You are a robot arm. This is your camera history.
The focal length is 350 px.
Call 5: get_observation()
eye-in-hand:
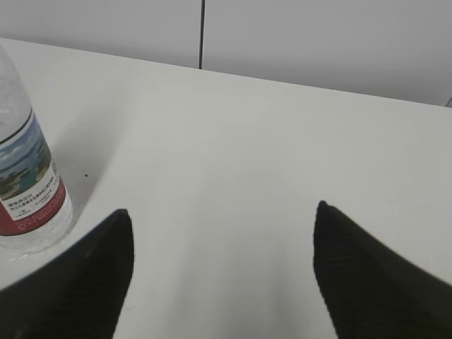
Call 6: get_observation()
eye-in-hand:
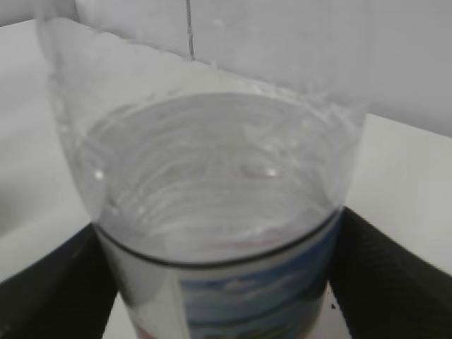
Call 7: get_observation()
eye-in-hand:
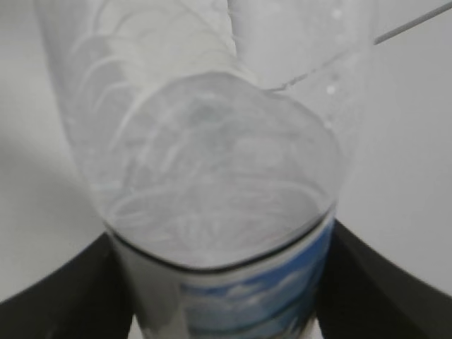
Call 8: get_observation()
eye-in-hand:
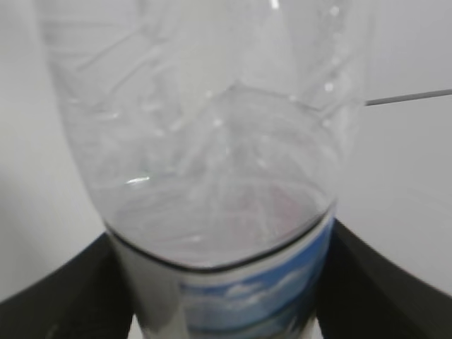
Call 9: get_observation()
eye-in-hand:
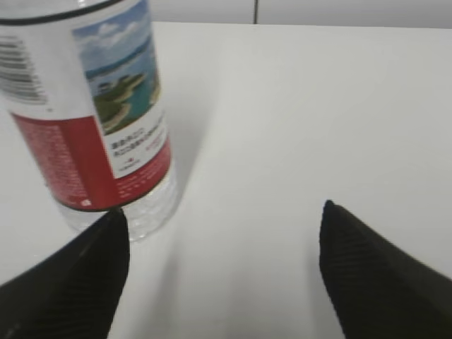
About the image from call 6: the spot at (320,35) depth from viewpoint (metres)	0.364
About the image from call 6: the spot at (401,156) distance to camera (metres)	0.288
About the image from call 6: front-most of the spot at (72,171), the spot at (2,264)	spot at (2,264)
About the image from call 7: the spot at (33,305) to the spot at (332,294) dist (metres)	0.071
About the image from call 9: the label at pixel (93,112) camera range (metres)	0.128
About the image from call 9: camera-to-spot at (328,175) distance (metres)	0.219
